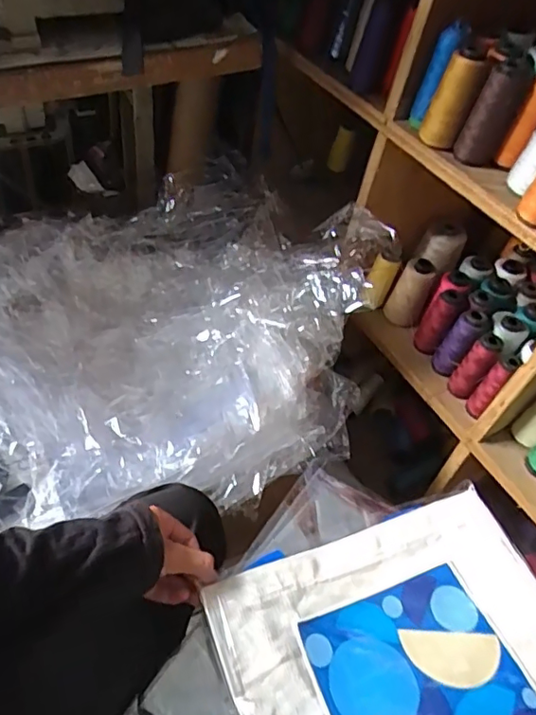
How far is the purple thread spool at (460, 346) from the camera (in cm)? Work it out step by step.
Edge pixels: (483, 312), (433, 370)
True size ≈ 11.5 cm
Size in pixels = √((483 - 433)² + (370 - 312)²) = 77 px
Focal length ≈ 550 px
Distance from the camera = focal length · true size / size in pixels = 550 · 11.5 / 77 = 82.1 cm
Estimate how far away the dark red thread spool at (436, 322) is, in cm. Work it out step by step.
Edge pixels: (457, 291), (417, 350)
True size ≈ 11.1 cm
Size in pixels = √((457 - 417)² + (350 - 291)²) = 71 px
Distance from the camera = focal length · true size / size in pixels = 550 · 11.1 / 71 = 86.0 cm
